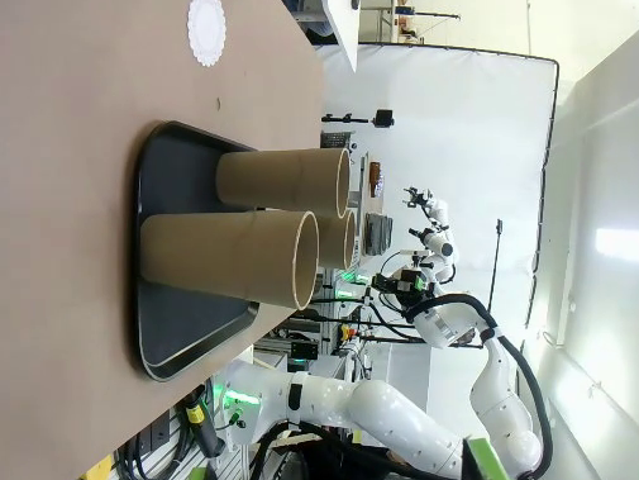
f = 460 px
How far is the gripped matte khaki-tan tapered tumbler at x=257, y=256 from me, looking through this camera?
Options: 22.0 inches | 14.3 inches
14.3 inches
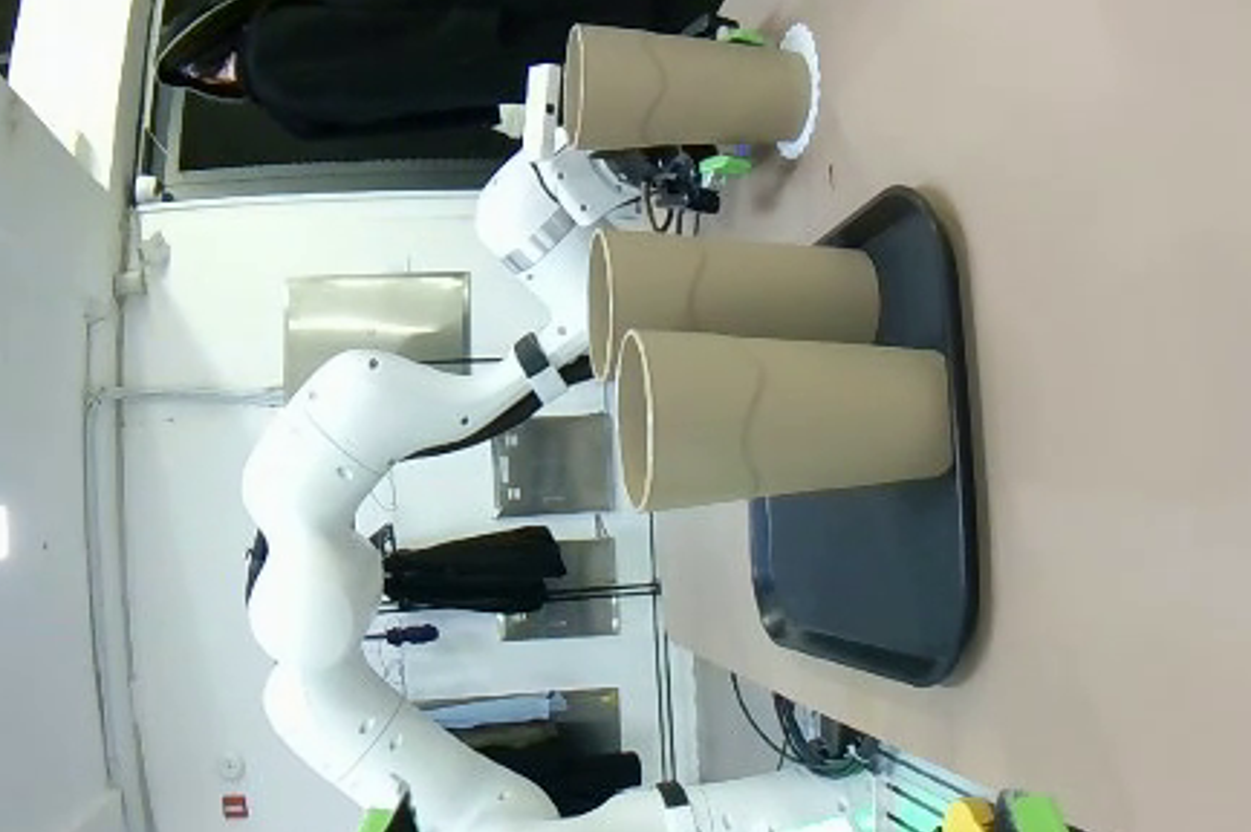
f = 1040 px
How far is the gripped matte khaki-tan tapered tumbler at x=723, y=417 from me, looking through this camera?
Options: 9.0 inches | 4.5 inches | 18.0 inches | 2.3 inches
18.0 inches
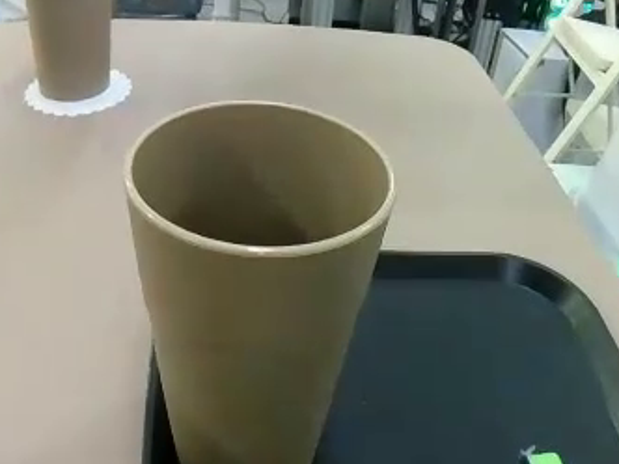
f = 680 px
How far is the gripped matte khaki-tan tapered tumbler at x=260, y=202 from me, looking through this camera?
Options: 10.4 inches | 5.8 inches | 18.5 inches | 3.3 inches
10.4 inches
